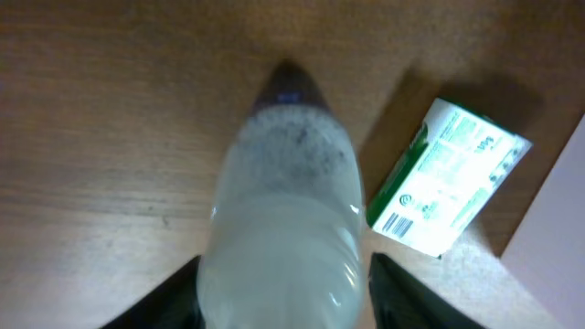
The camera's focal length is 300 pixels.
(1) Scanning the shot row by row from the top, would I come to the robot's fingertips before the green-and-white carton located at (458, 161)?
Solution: no
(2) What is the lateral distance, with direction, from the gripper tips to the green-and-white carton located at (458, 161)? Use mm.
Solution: 92 to the right
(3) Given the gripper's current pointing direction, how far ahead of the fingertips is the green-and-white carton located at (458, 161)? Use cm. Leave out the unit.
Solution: 7.8
